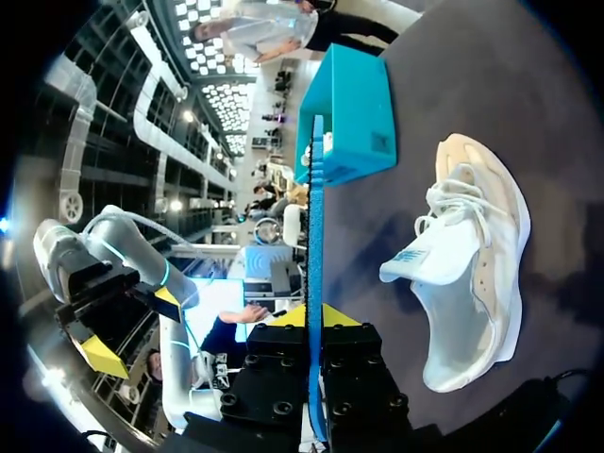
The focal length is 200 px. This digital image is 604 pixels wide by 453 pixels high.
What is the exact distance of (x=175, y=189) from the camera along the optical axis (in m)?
5.681

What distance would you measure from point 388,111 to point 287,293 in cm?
263.7

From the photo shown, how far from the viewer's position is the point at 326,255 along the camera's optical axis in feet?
2.551

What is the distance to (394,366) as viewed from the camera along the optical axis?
1.073ft

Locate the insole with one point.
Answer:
[315,207]

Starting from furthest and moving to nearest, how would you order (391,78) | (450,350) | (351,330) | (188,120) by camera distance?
(188,120)
(391,78)
(450,350)
(351,330)

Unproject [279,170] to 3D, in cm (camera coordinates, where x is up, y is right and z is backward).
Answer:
(89.7, -51.8, -276.2)

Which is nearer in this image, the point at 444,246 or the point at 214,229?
the point at 444,246

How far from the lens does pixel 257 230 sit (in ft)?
10.667

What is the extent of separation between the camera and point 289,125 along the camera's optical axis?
19.135 feet

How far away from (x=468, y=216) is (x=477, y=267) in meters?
0.044

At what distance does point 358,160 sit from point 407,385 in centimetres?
46.6

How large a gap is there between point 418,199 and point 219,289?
194.6cm

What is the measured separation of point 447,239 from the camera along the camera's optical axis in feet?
0.401

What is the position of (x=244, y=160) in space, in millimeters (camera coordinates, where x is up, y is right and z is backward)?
(2694, -2671, -6855)

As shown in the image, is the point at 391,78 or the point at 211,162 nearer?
the point at 391,78

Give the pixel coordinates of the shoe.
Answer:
[471, 274]

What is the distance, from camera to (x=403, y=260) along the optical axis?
0.128 metres

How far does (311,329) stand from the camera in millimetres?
88
